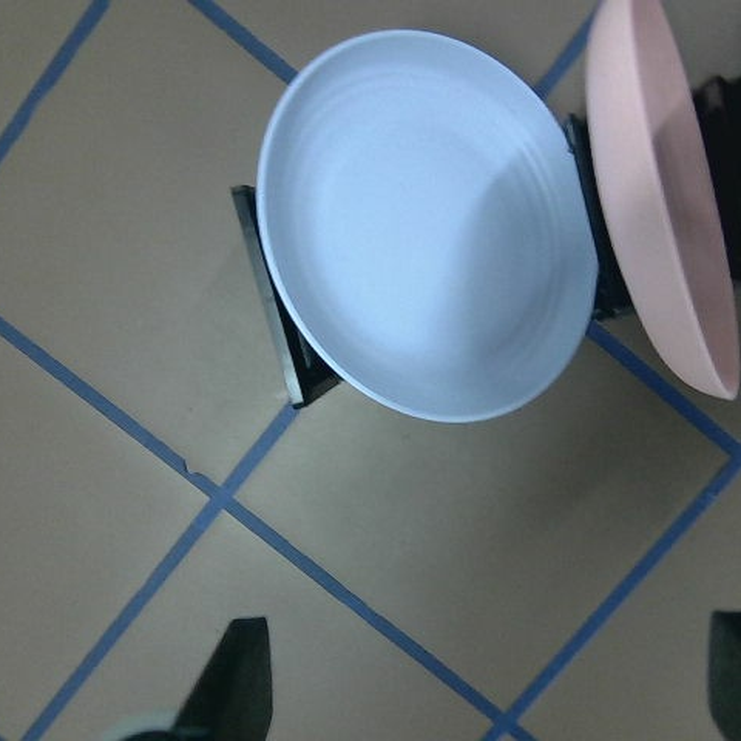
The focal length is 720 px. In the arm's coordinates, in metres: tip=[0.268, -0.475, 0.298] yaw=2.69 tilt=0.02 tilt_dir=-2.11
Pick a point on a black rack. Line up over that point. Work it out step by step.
Black rack: at (274, 324)
Where the gripper would land: (451, 417)
Offset right in the picture ≈ -0.094 m
Offset up in the picture ≈ 0.064 m
Picture right, in the arm's axes = (cos(yaw), sin(yaw)) = (cos(2.69), sin(2.69)) = (-0.900, 0.436)
Picture up, in the arm's axes = (-sin(yaw), cos(yaw)) = (-0.436, -0.900)
Move = offset right · picture right + offset up · picture up = -0.094 · (-0.900, 0.436) + 0.064 · (-0.436, -0.900) = (0.057, -0.099) m
Target = tip + move = (0.268, -0.475) + (0.057, -0.099) = (0.325, -0.574) m
Distance to move = √(0.057² + (-0.099)²) = 0.114 m
Lined up before the move (within 0.02 m)? 0.114 ≥ 0.02, so no
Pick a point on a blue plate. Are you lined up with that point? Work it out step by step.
Blue plate: at (425, 233)
Where the gripper would land: (451, 417)
Offset right in the picture ≈ -0.014 m
Offset up in the picture ≈ 0.112 m
Picture right, in the arm's axes = (cos(yaw), sin(yaw)) = (cos(2.69), sin(2.69)) = (-0.900, 0.436)
Picture up, in the arm's axes = (-sin(yaw), cos(yaw)) = (-0.436, -0.900)
Move = offset right · picture right + offset up · picture up = -0.014 · (-0.900, 0.436) + 0.112 · (-0.436, -0.900) = (-0.036, -0.107) m
Target = tip + move = (0.268, -0.475) + (-0.036, -0.107) = (0.232, -0.582) m
Distance to move = √((-0.036)² + (-0.107)²) = 0.113 m
Lined up (within 0.02 m)? 0.113 ≥ 0.02, so no
